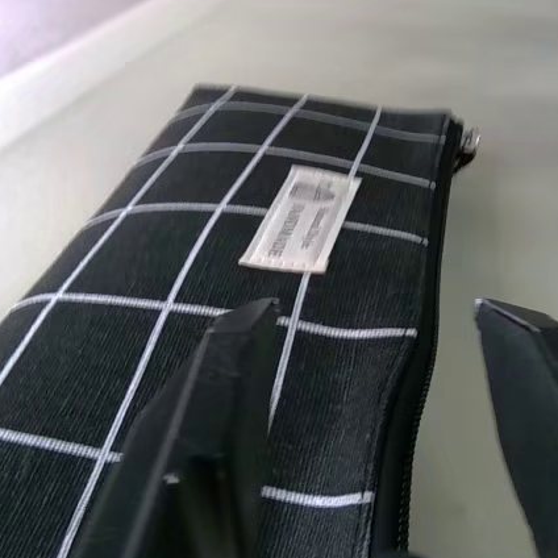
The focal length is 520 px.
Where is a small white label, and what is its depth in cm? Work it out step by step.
Pixel: (296, 234)
Edge pixels: (268, 209), (336, 236)
Size in pixels = √((336 − 268)² + (236 − 209)²) = 73 px
Actual size ≈ 2.5 cm
Depth = focal length × actual size ÷ size in pixels = 520 × 2.5 ÷ 73 = 17.8 cm
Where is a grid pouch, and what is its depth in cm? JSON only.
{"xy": [17, 445], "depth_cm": 12.7}
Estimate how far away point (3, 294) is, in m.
0.176
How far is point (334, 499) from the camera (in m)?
0.121
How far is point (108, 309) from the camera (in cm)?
15.8
